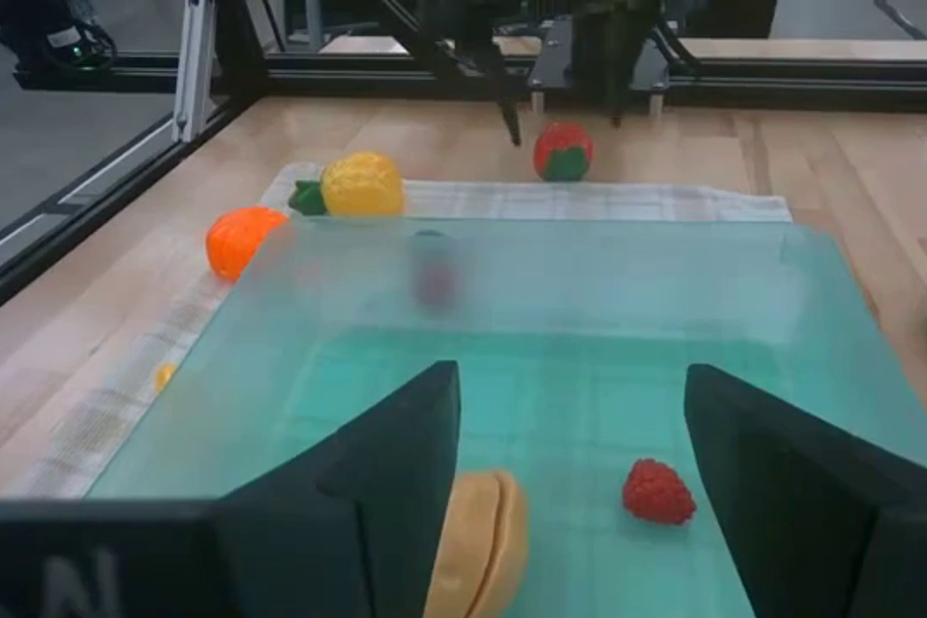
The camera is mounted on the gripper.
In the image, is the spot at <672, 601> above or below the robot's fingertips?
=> Below
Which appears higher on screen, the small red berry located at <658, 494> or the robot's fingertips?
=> The robot's fingertips
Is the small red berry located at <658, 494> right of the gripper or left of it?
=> Right
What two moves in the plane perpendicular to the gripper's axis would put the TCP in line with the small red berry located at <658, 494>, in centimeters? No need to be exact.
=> Right 4 centimeters, then down 8 centimeters
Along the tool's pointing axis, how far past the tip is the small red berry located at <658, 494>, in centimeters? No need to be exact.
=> Around 8 centimeters
